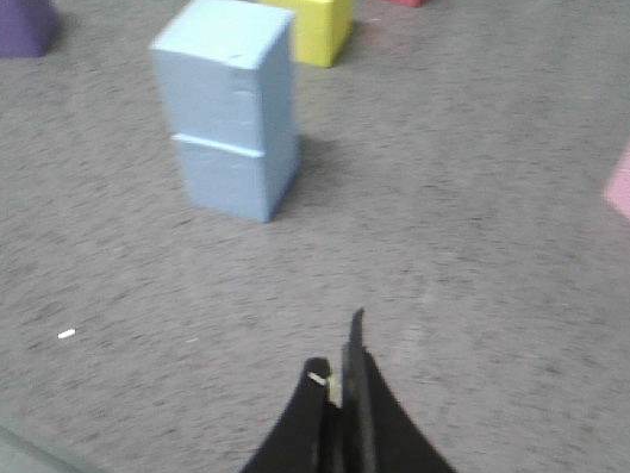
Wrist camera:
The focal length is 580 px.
Input: Please report the distance between the lens and the spot at pixel (229, 244). Round it. Answer in a sentence.
Output: In this image, the depth of the spot at pixel (229, 244) is roughly 39 cm.
Input: How far is it from the spot at pixel (543, 117) over to the spot at pixel (618, 20)? Round it. Answer in a sentence.
Output: The actual distance between the spot at pixel (543, 117) and the spot at pixel (618, 20) is close to 17 cm.
Input: the spot at pixel (23, 278) vs the spot at pixel (14, 86), which is further away
Answer in a sentence.
Output: In terms of distance to the camera, between the spot at pixel (23, 278) and the spot at pixel (14, 86) the larger belongs to the spot at pixel (14, 86).
Input: Please determine how far apart the spot at pixel (469, 54) and the spot at pixel (23, 278) are. Round it. Answer in a sentence.
Output: A straight line from the spot at pixel (469, 54) to the spot at pixel (23, 278) would be 40 cm long.
Input: Between the spot at pixel (14, 86) and the spot at pixel (229, 244), how far is it? Round it. Answer in a sentence.
Output: Measured point to point, the spot at pixel (229, 244) and the spot at pixel (14, 86) are 26 cm apart.
Input: Which is at a greater distance from the camera, the spot at pixel (618, 20) or the spot at pixel (297, 319)? Answer in a sentence.
Output: From the camera's viewpoint, the farther of the spot at pixel (618, 20) and the spot at pixel (297, 319) is the spot at pixel (618, 20).
Input: Looking at this photo, what's the depth of the spot at pixel (543, 117)? Round it. Answer in a sentence.
Output: Measured from the camera, the spot at pixel (543, 117) is 46 cm away.
